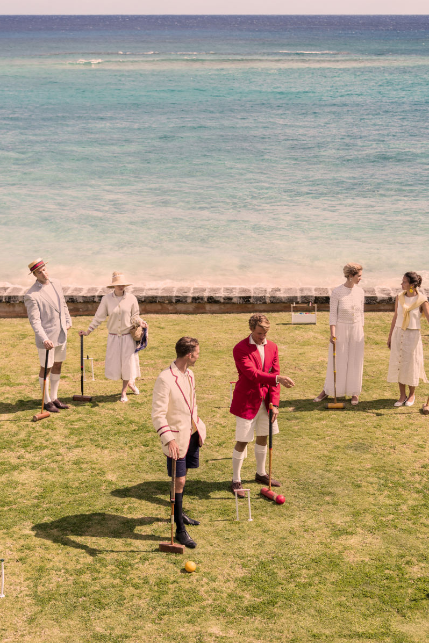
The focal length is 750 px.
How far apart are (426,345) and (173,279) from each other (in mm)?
8242

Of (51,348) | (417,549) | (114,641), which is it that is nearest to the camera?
(114,641)

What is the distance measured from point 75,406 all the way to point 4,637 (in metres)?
4.67

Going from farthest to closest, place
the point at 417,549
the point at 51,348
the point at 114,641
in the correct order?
the point at 51,348 > the point at 417,549 > the point at 114,641

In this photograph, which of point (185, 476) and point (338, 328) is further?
point (338, 328)

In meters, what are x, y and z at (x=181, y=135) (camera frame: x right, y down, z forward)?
(-1.76, -9.90, 40.08)

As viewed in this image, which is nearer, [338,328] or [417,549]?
[417,549]

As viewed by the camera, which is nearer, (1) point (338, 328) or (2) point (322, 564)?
(2) point (322, 564)

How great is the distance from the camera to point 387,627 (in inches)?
239

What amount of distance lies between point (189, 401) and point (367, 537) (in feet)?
7.19

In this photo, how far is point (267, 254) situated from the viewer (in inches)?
836

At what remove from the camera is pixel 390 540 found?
724 centimetres

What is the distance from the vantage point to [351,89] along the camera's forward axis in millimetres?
61484

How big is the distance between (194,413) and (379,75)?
73984mm

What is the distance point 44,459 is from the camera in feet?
29.4

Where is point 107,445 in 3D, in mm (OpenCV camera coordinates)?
(-1319, 1529, 9337)

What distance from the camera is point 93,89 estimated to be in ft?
201

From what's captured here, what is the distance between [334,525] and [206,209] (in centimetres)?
1987

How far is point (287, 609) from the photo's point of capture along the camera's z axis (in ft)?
20.7

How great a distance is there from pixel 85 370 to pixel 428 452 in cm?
540

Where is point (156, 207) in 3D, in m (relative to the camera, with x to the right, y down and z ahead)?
(-2.05, -4.07, 26.78)

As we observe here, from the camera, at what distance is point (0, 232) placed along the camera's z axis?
78.6 feet

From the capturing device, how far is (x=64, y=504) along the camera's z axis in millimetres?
7994
